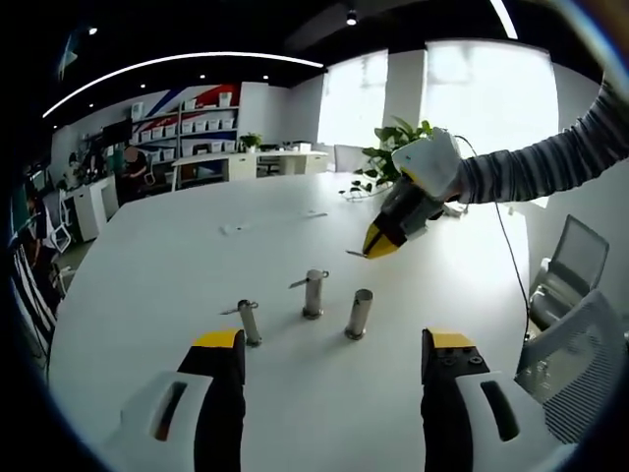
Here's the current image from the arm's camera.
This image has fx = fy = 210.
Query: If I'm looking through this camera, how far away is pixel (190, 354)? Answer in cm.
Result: about 6.9 centimeters
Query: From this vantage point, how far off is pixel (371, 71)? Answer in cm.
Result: about 265.7 centimeters
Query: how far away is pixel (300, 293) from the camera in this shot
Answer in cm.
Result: about 29.8 centimeters
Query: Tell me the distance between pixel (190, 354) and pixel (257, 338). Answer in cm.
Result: about 14.8 centimeters
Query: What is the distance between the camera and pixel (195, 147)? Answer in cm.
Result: about 374.9 centimeters
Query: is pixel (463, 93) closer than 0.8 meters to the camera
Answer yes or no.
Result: no
